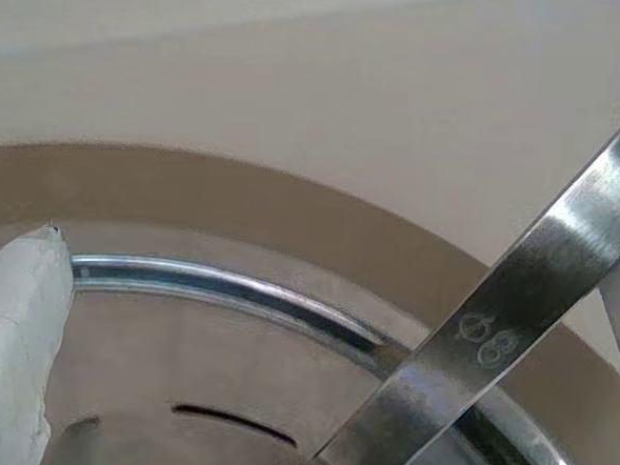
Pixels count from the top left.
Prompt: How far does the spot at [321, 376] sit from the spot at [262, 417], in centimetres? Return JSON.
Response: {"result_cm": 1.9}

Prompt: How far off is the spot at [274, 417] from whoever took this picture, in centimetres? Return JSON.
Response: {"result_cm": 16.4}

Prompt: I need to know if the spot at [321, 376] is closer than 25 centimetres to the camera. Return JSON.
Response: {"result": true}

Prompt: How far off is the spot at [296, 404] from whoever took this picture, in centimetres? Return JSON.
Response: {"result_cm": 16.7}

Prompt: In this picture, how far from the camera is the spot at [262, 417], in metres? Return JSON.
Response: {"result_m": 0.164}

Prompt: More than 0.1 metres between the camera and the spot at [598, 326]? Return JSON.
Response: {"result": true}

